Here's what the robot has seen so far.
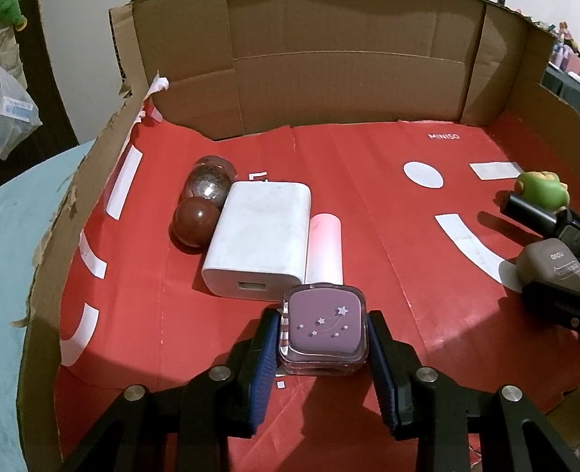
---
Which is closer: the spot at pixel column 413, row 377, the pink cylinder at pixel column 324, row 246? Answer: the spot at pixel column 413, row 377
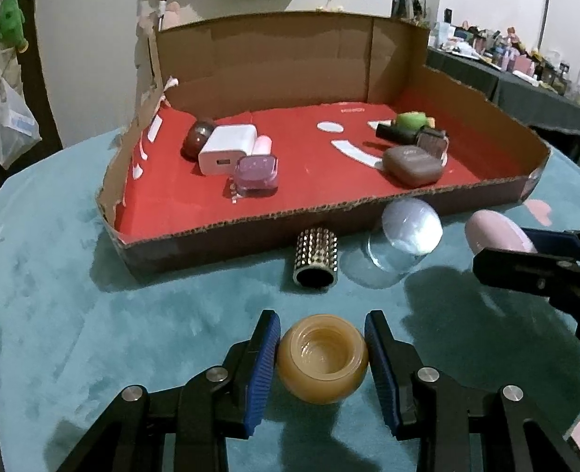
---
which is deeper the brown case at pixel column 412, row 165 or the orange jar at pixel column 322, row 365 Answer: the brown case
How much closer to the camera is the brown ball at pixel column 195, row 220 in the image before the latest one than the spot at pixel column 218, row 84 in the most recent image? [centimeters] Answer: 18.8 cm
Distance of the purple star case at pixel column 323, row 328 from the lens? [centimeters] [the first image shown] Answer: 10.6 cm
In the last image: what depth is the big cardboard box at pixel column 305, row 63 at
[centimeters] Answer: 33.7 cm
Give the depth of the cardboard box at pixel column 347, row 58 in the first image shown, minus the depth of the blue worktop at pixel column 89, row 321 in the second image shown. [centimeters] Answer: 4.3 cm
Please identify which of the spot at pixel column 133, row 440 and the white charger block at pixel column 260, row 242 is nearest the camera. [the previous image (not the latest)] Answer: the spot at pixel column 133, row 440
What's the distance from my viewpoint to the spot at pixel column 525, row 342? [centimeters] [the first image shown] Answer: 10.7 cm
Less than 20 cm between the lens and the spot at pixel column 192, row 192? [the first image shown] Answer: yep
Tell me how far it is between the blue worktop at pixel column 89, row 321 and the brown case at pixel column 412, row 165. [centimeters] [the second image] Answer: 27.8 cm
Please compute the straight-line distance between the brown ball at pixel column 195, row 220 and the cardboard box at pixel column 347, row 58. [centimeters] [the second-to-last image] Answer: 16.7 cm
